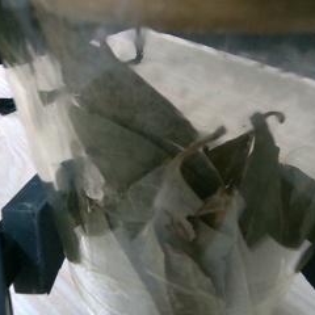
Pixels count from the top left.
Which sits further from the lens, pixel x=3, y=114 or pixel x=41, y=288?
pixel x=3, y=114
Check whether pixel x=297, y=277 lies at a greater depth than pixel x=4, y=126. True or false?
false
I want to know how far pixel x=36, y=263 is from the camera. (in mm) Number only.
70
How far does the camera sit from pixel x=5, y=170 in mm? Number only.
223
